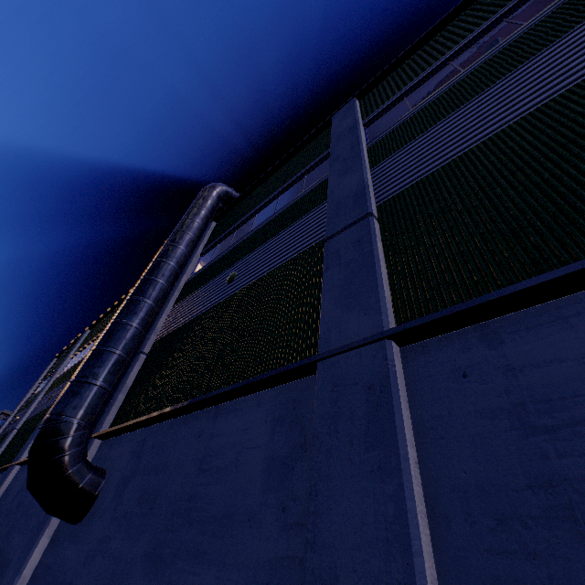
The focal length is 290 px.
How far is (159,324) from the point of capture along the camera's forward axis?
991 centimetres

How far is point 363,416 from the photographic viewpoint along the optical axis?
108 inches

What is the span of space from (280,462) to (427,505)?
166 centimetres

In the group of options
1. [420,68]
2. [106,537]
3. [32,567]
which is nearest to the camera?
[106,537]

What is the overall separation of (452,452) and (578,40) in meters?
5.97

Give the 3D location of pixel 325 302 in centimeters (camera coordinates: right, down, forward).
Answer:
(48, 14, 420)

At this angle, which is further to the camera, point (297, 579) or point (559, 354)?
point (297, 579)

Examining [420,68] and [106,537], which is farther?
[420,68]

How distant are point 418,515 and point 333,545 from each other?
0.72 m

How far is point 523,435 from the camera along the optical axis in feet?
6.81

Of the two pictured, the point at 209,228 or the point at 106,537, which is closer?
the point at 106,537

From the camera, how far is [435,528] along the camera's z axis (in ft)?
6.87

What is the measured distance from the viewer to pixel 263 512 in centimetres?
311

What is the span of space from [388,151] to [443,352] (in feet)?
16.3

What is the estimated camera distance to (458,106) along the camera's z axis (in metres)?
5.38

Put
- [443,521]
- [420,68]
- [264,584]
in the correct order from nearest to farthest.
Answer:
[443,521] → [264,584] → [420,68]

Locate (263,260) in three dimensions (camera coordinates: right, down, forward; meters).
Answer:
(-0.72, -0.81, 7.33)

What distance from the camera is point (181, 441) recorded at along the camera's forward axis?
16.3 ft

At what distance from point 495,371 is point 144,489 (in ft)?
17.9

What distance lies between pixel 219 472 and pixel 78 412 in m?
4.14

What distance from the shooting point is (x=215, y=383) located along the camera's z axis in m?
5.35

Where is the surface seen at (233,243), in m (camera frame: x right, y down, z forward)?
(-2.03, -1.68, 10.05)

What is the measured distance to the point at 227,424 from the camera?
4406mm
